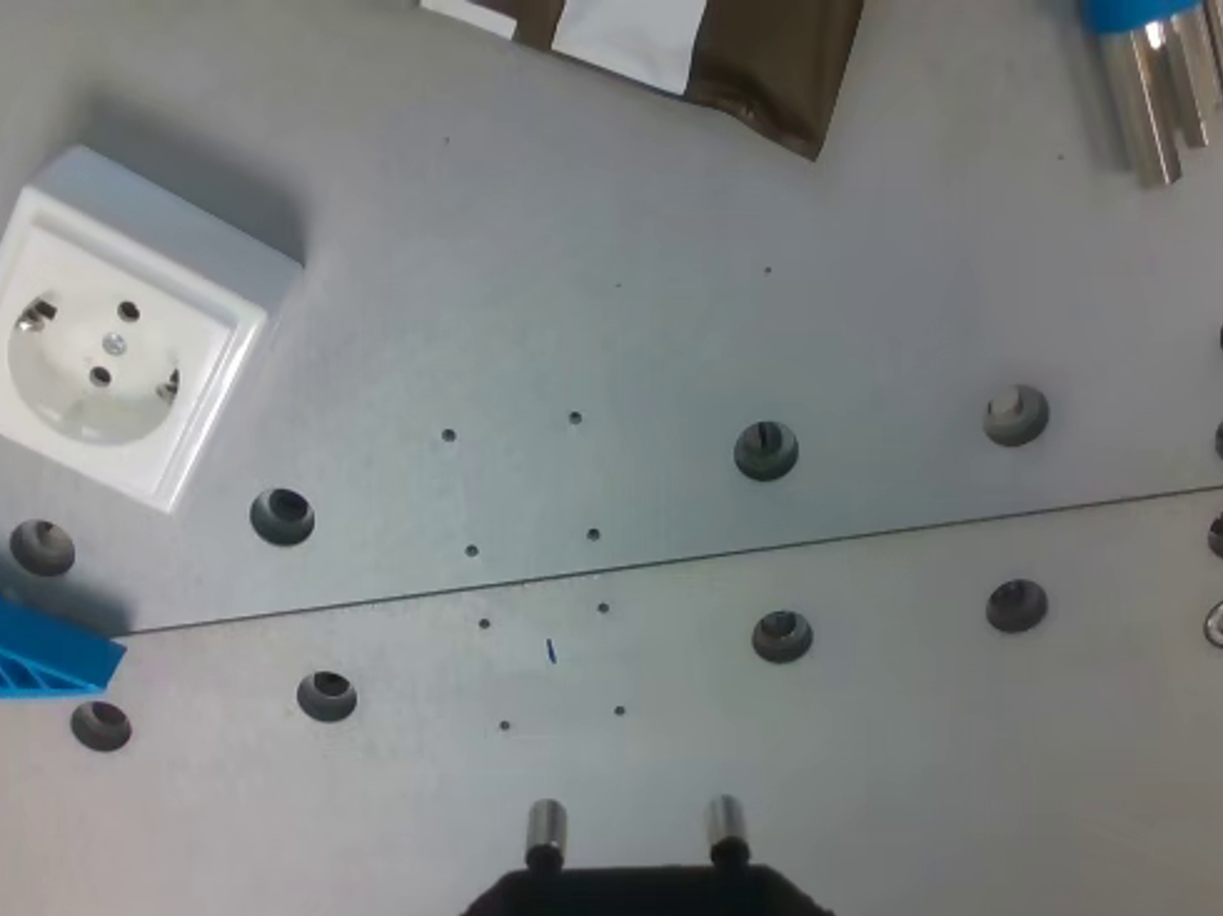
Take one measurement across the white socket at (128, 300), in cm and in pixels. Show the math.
Physical size ~ 7.2 cm
Endpoints: (50, 456), (179, 199)
Size in the image = sqrt((179 - 50)**2 + (456 - 199)**2) = 288 px
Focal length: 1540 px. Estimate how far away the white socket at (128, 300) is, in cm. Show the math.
Depth = focal length * physical size / size in the image = 1540 * 7.2 / 288 = 38.5 cm
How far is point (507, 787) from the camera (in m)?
0.478
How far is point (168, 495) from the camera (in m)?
0.382
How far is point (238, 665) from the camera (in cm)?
45.7
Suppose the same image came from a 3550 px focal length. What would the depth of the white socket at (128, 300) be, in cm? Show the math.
Depth = focal length * physical size / size in the image = 3550 * 7.2 / 288 = 88.8 cm
